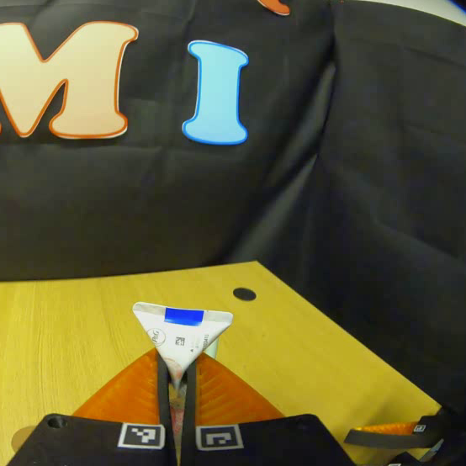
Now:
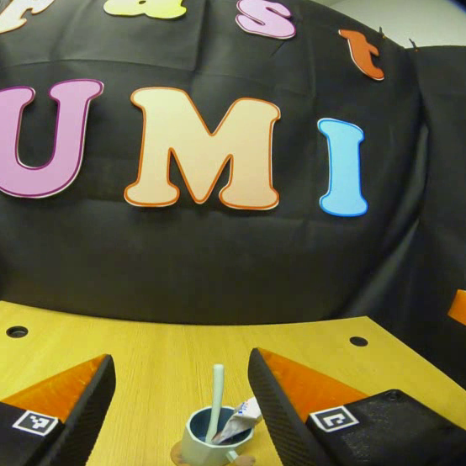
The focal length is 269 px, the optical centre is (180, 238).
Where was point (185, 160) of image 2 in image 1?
[9, 91]
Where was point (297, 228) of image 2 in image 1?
[153, 158]
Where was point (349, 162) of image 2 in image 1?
[225, 86]
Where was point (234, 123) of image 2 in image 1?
[75, 46]
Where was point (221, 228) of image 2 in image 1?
[57, 163]
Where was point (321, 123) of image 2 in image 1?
[193, 44]
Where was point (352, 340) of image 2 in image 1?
[235, 292]
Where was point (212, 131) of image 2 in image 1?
[45, 58]
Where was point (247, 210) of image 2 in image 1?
[87, 140]
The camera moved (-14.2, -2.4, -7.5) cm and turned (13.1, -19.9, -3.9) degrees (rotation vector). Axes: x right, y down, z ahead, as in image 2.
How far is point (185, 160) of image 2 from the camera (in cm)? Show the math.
Same point in image 1: (9, 91)
Lens distortion: too large to triangulate
Depth by eye ≈ 53.6 cm
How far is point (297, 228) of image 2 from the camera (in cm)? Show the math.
Same point in image 1: (153, 158)
Lens distortion: too large to triangulate
Depth by eye ≈ 59.6 cm
